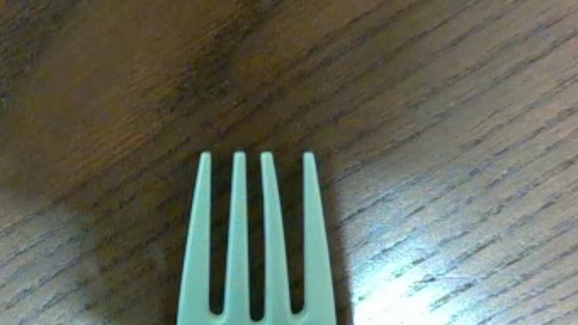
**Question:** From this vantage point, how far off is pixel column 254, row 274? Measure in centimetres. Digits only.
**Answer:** 8.6

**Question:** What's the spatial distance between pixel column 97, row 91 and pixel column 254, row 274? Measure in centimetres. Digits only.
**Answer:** 3.6

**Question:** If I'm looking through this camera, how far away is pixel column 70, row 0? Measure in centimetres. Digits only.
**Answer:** 7.4

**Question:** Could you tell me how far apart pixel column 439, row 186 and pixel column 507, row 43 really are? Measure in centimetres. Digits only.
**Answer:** 2.3

